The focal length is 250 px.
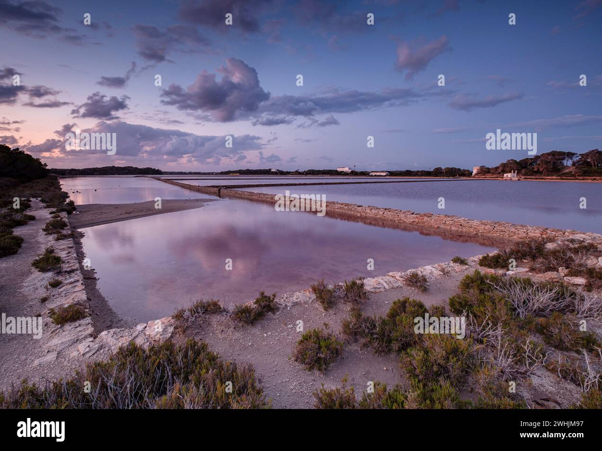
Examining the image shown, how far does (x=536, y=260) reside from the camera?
8.86 m

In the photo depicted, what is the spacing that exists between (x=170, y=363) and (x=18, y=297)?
20.2ft

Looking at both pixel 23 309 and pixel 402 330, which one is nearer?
pixel 402 330

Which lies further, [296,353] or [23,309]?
[23,309]

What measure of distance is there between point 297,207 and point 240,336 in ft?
81.7

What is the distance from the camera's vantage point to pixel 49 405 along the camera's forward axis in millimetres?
2918

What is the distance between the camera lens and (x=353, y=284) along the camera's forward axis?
22.0ft

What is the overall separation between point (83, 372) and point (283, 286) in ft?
17.7

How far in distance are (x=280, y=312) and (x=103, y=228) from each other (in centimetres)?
1767

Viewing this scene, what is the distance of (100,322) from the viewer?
20.0 ft

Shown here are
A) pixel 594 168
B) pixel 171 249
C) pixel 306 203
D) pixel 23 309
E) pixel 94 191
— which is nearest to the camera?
pixel 23 309

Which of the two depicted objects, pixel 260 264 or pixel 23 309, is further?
pixel 260 264

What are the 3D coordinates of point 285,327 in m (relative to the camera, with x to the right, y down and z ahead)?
(-0.35, 2.26, 5.51)

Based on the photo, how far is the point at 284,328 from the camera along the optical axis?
18.0ft

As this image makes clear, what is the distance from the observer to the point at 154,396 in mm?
3205

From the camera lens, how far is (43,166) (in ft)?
223

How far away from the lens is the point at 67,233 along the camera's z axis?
13677mm

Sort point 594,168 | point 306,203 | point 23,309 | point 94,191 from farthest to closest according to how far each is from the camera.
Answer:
point 594,168, point 94,191, point 306,203, point 23,309

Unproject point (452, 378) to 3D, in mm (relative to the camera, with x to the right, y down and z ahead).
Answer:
(2135, 2167, 3536)

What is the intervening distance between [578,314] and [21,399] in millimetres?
9517

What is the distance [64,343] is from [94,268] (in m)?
6.44

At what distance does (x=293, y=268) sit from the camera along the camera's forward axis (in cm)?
1012

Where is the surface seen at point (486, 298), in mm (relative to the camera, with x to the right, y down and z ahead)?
(4111, 1632, 5560)
